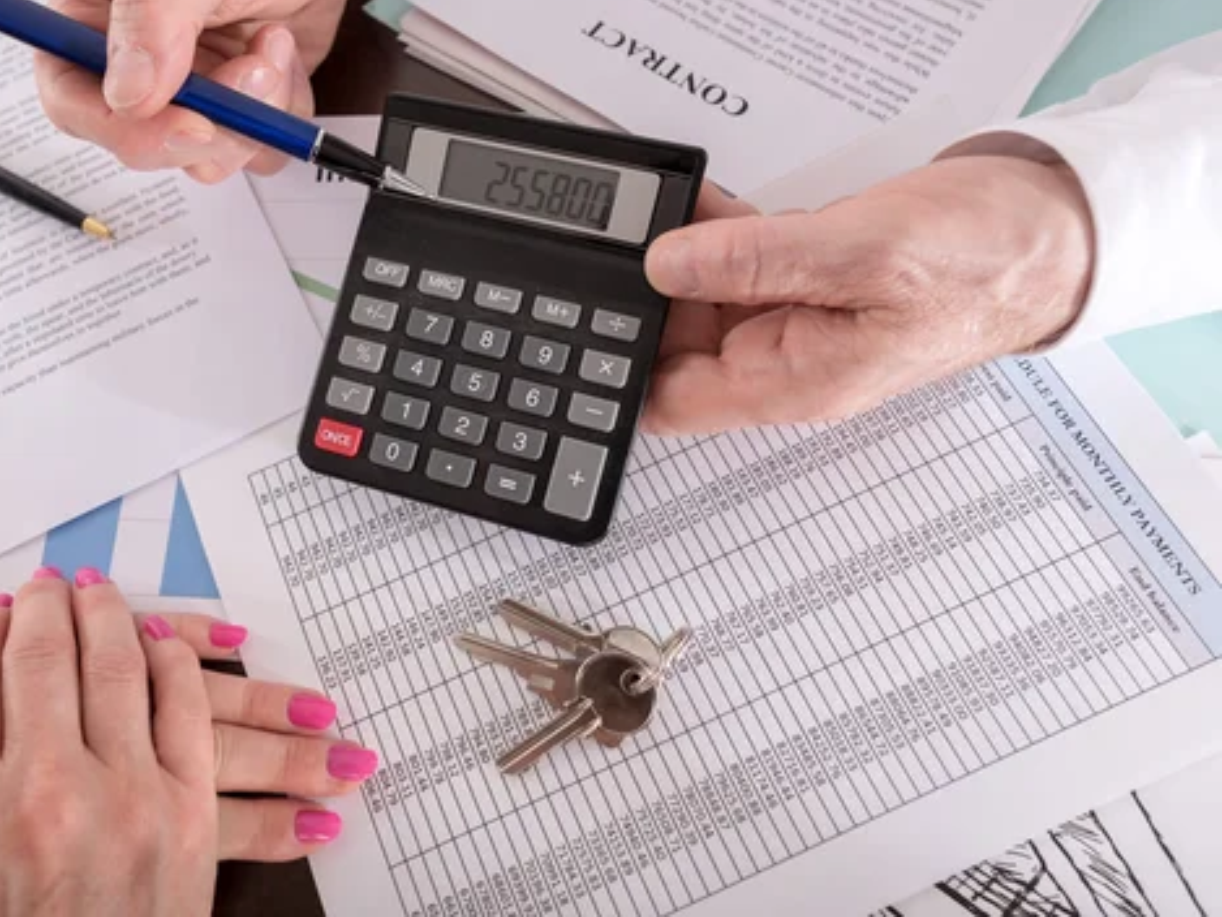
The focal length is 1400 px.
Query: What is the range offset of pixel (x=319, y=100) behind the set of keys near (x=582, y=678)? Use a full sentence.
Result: The distance from the camera to pixel (x=319, y=100) minus the distance to the set of keys near (x=582, y=678) comes out to 9.8 cm.
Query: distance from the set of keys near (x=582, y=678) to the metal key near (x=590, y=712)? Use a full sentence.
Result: The actual distance between the set of keys near (x=582, y=678) and the metal key near (x=590, y=712) is close to 1.0 cm.
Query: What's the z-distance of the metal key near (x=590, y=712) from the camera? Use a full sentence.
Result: The metal key near (x=590, y=712) has a depth from the camera of 40.8 cm.
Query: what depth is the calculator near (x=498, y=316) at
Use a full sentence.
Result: The camera is separated from the calculator near (x=498, y=316) by 44.6 cm.
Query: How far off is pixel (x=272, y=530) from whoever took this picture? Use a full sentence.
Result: The camera is separated from pixel (x=272, y=530) by 45.1 cm.
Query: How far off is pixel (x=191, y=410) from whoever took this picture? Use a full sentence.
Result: Seen from the camera, pixel (x=191, y=410) lies at a depth of 46.9 cm.
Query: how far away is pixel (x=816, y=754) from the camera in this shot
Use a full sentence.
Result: The depth of pixel (x=816, y=754) is 40.6 cm.
